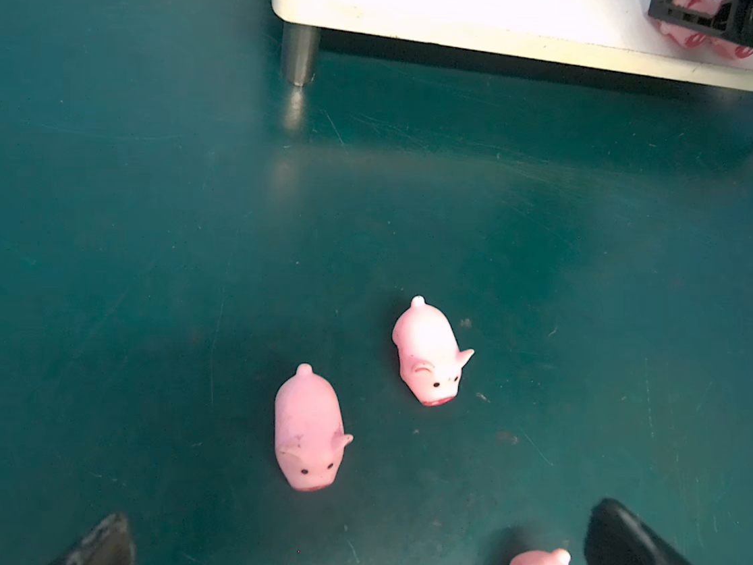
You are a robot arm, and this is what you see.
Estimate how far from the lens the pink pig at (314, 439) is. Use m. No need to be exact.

0.19

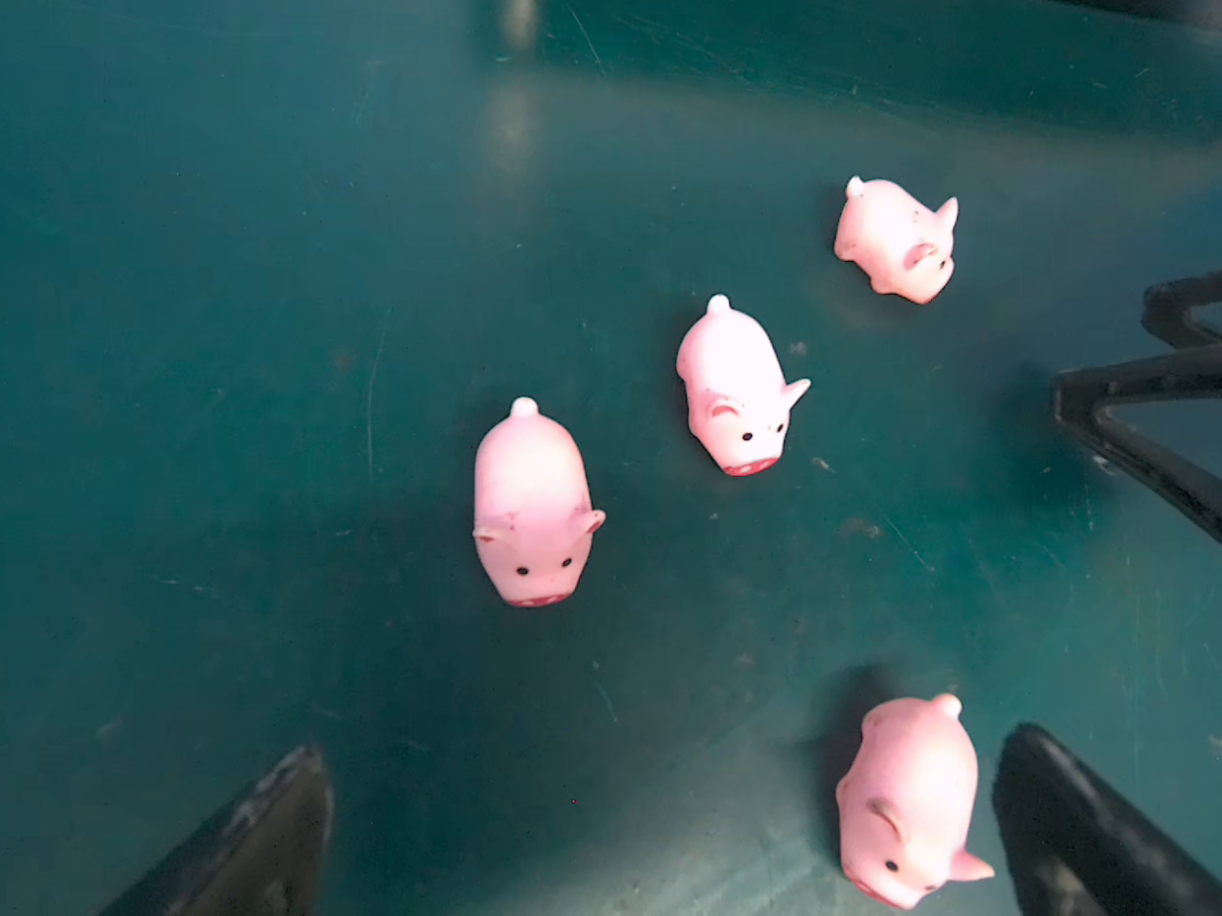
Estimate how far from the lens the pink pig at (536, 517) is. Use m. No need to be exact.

0.17

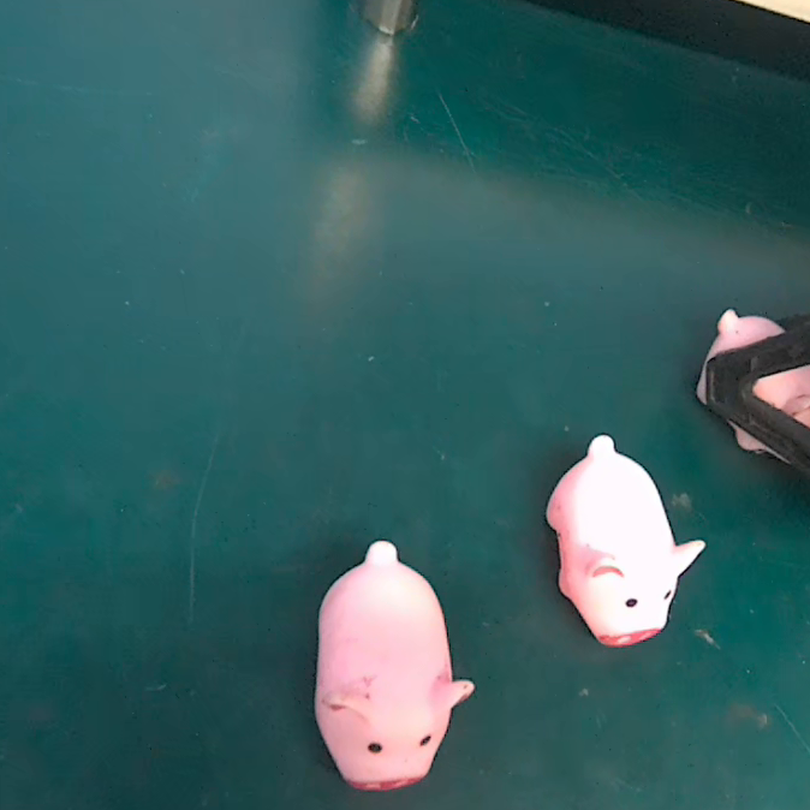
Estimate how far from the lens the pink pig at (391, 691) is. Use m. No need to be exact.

0.17

